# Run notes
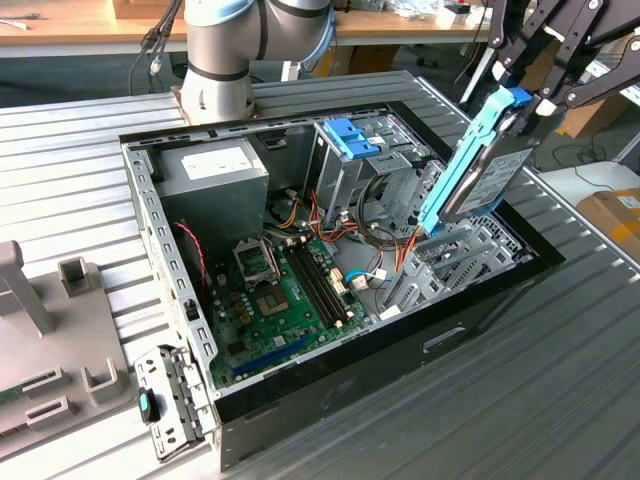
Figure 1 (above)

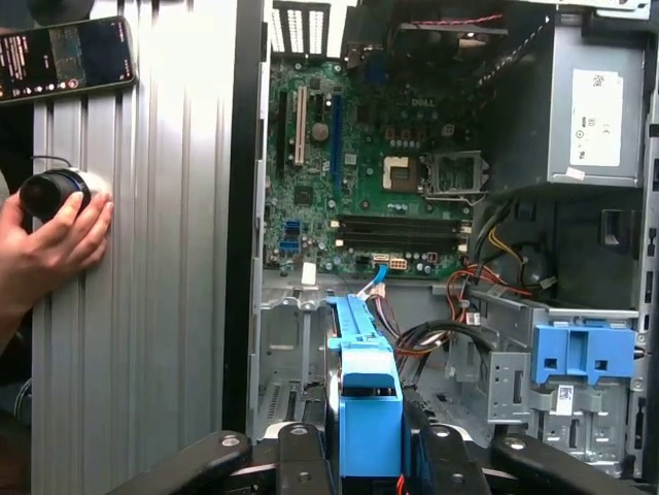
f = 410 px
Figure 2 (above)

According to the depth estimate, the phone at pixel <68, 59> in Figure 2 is 46.7 centimeters from the camera.
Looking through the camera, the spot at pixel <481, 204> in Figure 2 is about 49.7 centimeters away.
